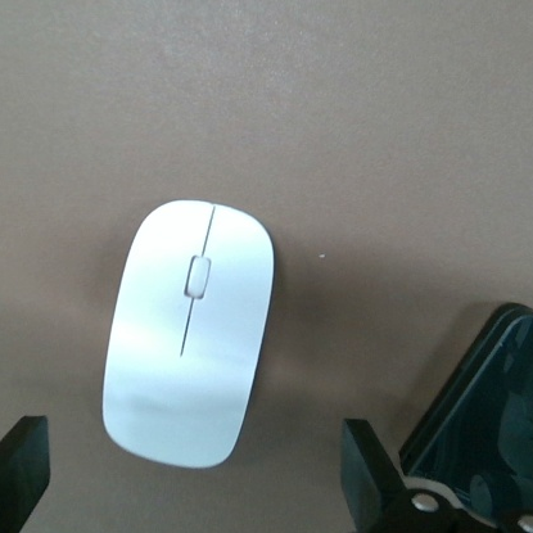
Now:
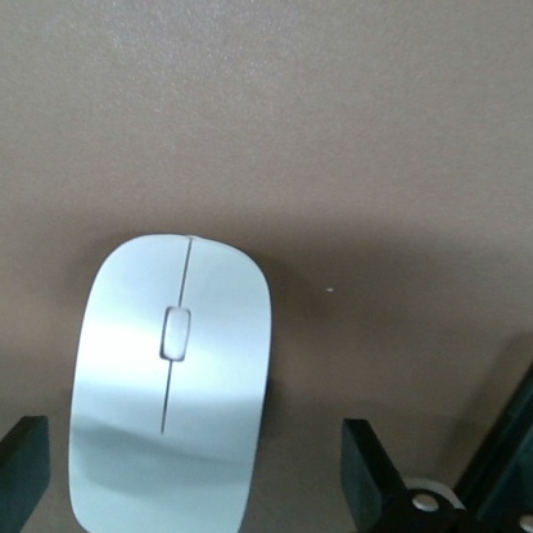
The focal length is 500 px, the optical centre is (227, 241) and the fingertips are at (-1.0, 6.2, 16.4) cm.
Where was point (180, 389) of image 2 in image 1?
[198, 321]
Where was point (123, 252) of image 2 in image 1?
[159, 212]
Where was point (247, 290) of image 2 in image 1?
[256, 248]
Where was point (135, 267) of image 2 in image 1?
[168, 224]
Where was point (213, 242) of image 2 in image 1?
[232, 208]
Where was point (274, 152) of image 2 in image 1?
[285, 142]
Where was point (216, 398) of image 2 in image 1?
[226, 327]
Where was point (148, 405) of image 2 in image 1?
[172, 329]
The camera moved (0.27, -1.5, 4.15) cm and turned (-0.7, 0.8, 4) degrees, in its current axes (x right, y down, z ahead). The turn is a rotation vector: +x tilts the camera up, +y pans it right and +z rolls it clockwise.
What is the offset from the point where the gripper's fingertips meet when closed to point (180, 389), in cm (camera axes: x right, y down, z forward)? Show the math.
In image 1: (198, 321)
Lens distortion: small
Without the rotation = (198, 321) rotated by (0.7, -0.8, -4) degrees = (196, 317)
Disparity in y = 317 - 389 = -72 px
Pixels from centre = 317 - 241 = 76 px
Depth = (focal length * move down - pixels from centre * move ahead) / disparity = (500 * (-1.5) - 76 * 4.15) / (-72) = (-750 - 315.4) / (-72) = -1065.4 / (-72) = 14.8 cm
Right of the camera = (x - centre x) * depth / focal length = (180 - 227) * 14.8 / 500 = -1.4 cm
Down from the camera = (y - centre y) * depth / focal length = (389 - 241) * 14.8 / 500 = 4.4 cm
From the fingertips = (right, down, depth) - fingertips = (-1.4, 4.4, 14.8) - (-1.0, 6.2, 16.4) = (-0.4, -1.8, -1.6) cm
Between the fingers? no
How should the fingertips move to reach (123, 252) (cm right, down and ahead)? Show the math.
In image 1: (159, 212)
Lens distortion: small
Without the rotation = (159, 212) rotated by (0.7, -0.8, -4) degrees = (150, 211)
Disparity in y = 211 - 252 = -41 px
Pixels from centre = 211 - 241 = -30 px
Depth = (focal length * move down - pixels from centre * move ahead) / disparity = (500 * (-1.5) - (-30) * 4.15) / (-41) = (-750 - (-124.5)) / (-41) = -625.5 / (-41) = 15.3 cm
Right of the camera = (x - centre x) * depth / focal length = (123 - 227) * 15.3 / 500 = -3.2 cm
Down from the camera = (y - centre y) * depth / focal length = (252 - 241) * 15.3 / 500 = 0.3 cm
From the fingertips = (right, down, depth) - fingertips = (-3.2, 0.3, 15.3) - (-1.0, 6.2, 16.4) = (-2.2, -5.9, -1.1) cm
Between the fingers? no
